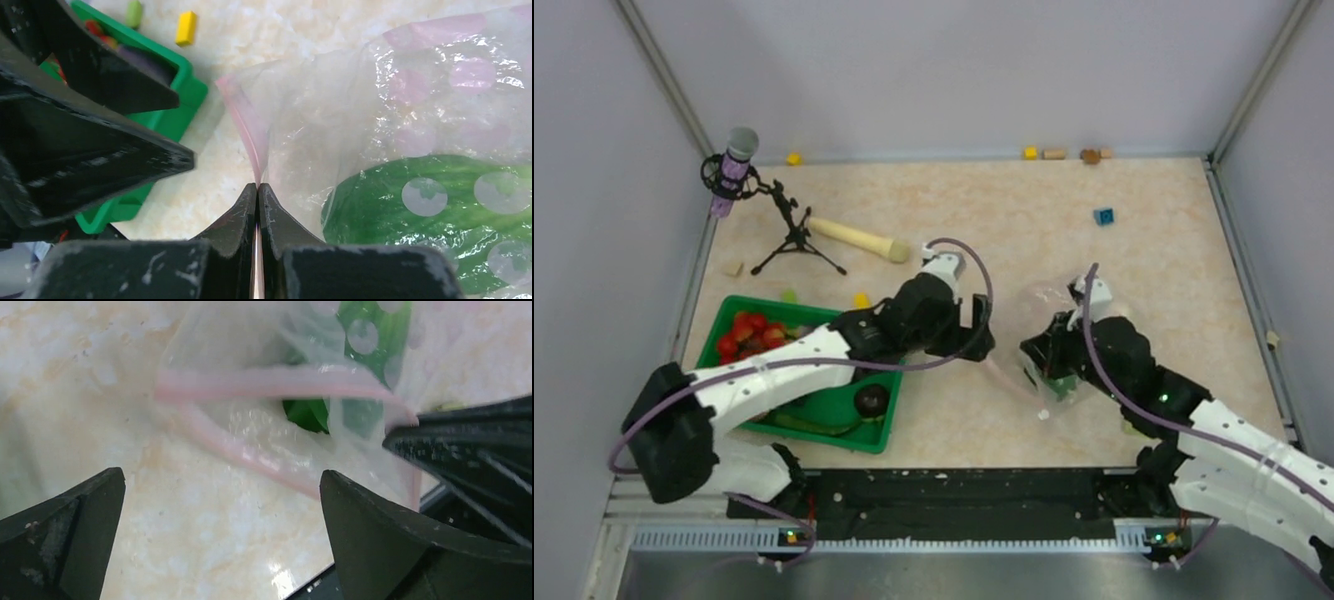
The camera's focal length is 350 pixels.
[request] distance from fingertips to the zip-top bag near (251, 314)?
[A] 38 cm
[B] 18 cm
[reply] [B] 18 cm
